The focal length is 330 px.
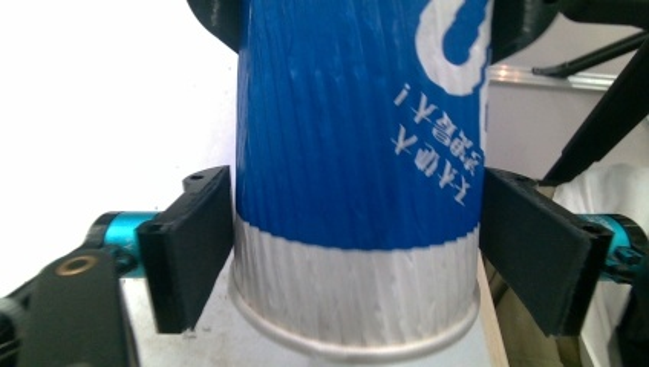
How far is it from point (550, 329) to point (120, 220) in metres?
0.10

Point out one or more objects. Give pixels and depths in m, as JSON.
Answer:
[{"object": "cup", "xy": [360, 153], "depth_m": 0.070}]

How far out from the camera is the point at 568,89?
1185mm

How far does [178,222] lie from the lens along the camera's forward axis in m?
0.07

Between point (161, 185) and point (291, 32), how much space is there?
0.19 m

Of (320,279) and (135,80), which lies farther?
(135,80)

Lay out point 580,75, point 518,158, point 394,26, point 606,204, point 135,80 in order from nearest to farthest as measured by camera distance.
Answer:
point 394,26
point 135,80
point 606,204
point 518,158
point 580,75

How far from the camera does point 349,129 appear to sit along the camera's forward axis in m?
0.07

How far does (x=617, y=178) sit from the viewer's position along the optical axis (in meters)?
0.31

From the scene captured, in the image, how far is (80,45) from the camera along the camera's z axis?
0.30 meters

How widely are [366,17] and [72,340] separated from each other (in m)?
0.07

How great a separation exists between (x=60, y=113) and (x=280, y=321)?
0.903 ft

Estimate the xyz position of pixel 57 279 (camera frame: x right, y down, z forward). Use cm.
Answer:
(-4.7, 1.7, 5.7)

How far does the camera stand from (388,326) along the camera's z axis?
7.5 centimetres

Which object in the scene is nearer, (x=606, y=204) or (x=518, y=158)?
(x=606, y=204)

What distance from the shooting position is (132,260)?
0.229ft

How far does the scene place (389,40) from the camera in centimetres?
6.4

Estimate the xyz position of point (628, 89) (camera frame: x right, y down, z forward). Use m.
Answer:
(0.319, -0.098, 0.347)
